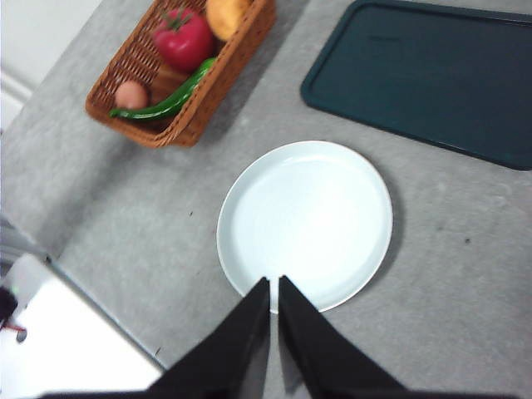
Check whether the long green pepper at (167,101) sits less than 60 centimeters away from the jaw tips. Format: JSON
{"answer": true}

